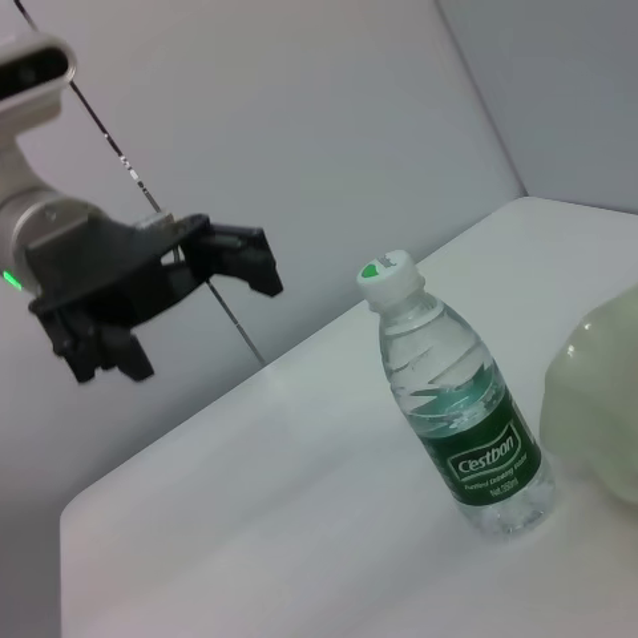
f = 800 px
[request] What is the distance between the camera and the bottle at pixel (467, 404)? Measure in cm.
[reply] 43.0 cm
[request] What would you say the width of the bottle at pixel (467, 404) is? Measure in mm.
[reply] 57 mm
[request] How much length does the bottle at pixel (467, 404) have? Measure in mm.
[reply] 182 mm
